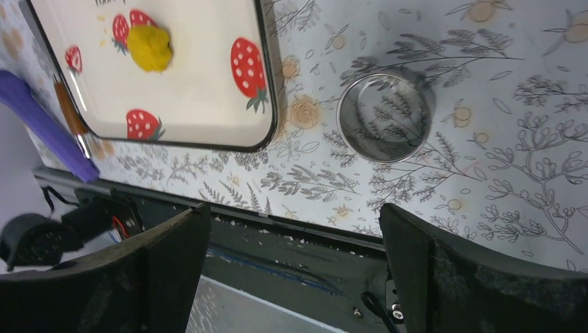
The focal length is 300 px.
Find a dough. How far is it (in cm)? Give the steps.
Position in the image: (148, 39)
Edge pixels: (149, 25), (149, 71)
Size in pixels = 71 - 25 = 46 px
Physical size ≈ 4.3 cm
Depth = focal length * physical size / size in pixels = 300 * 4.3 / 46 = 28.0 cm
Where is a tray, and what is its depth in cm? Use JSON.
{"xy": [201, 104], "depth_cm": 31.2}
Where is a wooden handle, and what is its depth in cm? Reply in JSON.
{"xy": [78, 128], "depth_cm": 43.8}
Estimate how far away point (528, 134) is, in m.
0.183
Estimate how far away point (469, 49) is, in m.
0.180
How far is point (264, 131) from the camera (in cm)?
28.2
